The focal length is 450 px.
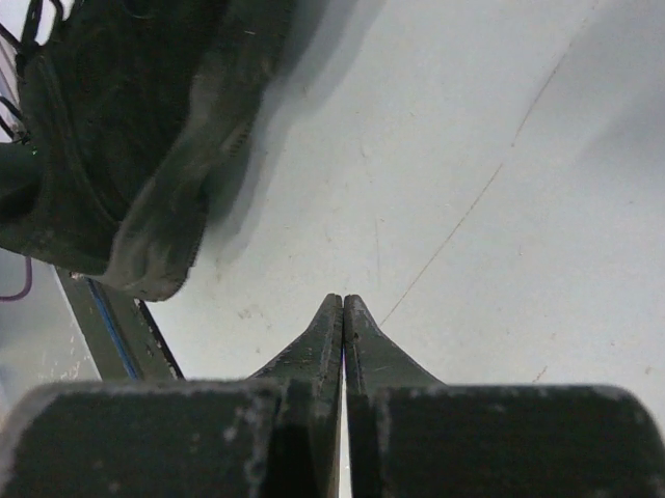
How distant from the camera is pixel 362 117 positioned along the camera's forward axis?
23.1 cm

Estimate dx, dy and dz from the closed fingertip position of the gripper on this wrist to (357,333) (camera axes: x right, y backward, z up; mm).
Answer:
(3, 44, -2)

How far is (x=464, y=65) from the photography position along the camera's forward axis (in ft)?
0.634

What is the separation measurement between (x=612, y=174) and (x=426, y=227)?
0.080 meters

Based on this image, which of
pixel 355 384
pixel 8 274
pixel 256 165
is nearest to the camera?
pixel 355 384

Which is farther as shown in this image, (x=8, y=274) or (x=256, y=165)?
(x=8, y=274)

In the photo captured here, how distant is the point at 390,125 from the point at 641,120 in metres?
0.106

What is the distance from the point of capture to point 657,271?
0.503 feet

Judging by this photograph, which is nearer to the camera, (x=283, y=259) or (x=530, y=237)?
(x=530, y=237)

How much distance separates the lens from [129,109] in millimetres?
246

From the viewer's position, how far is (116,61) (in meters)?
0.239

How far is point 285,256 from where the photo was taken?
0.910 ft

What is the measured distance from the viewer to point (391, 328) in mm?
230

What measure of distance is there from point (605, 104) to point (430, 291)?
105 mm

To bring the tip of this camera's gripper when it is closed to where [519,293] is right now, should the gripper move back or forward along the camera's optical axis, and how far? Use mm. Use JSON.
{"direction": "forward", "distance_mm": 36}

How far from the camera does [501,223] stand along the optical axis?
188 mm

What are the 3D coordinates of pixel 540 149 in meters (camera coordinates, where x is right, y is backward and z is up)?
(0.083, -0.176, 0.040)

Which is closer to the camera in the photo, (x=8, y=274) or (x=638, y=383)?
(x=638, y=383)

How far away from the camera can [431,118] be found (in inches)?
8.09

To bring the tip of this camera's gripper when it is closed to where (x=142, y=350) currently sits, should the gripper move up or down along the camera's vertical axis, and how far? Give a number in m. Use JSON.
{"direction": "down", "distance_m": 0.073}

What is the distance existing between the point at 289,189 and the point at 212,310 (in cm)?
12.0

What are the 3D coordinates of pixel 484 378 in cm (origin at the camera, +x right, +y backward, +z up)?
(6.8, -19.8, -5.8)

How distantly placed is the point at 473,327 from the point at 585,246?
5.9 cm

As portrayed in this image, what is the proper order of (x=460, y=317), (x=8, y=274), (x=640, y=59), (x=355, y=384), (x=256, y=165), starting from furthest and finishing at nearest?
(x=8, y=274)
(x=256, y=165)
(x=460, y=317)
(x=640, y=59)
(x=355, y=384)

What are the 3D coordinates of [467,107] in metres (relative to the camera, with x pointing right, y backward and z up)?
(0.059, -0.194, 0.062)

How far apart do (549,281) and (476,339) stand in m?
0.042

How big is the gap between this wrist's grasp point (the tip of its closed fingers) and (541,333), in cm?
9.0
